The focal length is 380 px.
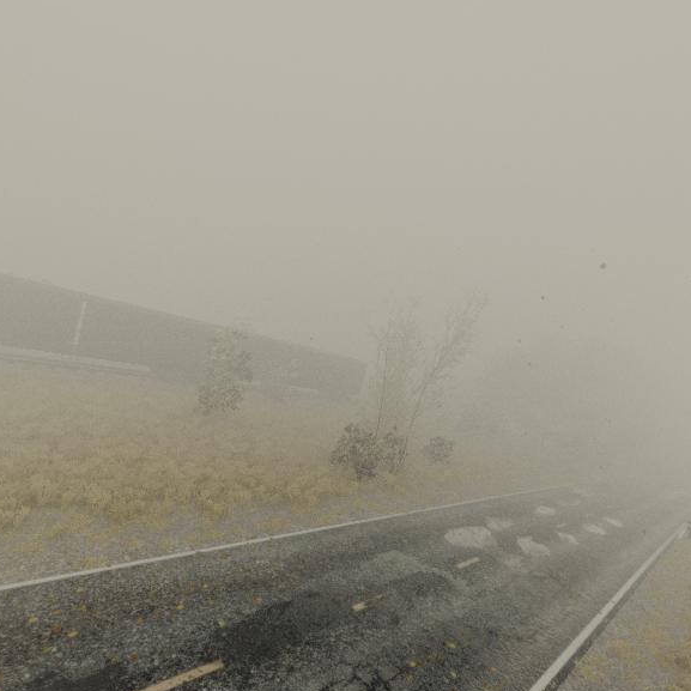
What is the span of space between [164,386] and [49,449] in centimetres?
1389

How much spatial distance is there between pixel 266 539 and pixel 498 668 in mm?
6970

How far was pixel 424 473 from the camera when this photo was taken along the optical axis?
24.0m

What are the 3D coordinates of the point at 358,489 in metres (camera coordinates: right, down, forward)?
(0.65, 7.15, 18.53)

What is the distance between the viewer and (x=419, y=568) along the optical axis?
476 inches

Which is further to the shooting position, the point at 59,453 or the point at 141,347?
the point at 141,347

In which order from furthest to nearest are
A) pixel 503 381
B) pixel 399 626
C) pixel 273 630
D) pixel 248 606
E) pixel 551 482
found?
pixel 503 381 > pixel 551 482 > pixel 399 626 > pixel 248 606 > pixel 273 630

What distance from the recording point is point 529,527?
18498mm

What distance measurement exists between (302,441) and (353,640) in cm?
1580

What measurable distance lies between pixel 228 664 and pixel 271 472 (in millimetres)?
9700

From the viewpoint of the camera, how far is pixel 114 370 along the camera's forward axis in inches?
1114

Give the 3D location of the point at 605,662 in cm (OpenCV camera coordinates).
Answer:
(714, 876, 1009)

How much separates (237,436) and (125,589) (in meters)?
12.0

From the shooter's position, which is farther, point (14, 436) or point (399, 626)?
point (14, 436)

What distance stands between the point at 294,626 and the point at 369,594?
2.60 m

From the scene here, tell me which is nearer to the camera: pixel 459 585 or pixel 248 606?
pixel 248 606

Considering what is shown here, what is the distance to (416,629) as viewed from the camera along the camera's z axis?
921 cm

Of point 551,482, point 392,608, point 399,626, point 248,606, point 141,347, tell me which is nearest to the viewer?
point 248,606

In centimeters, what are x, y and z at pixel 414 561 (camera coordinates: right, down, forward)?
(232, 725, 1247)

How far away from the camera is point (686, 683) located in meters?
9.85

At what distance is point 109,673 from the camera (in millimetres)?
6245

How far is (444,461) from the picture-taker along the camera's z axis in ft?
91.4

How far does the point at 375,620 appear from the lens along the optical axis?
359 inches
